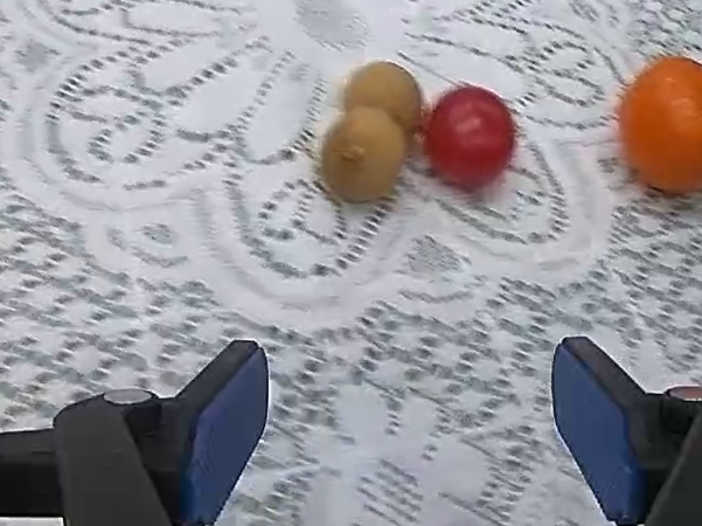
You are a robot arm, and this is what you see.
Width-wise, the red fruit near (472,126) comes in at 30 mm.
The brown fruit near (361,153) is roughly 24 mm across.
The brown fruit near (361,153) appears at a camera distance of 251 mm.
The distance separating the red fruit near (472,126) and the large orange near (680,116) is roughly 70 mm.
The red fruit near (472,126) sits 268 mm from the camera.
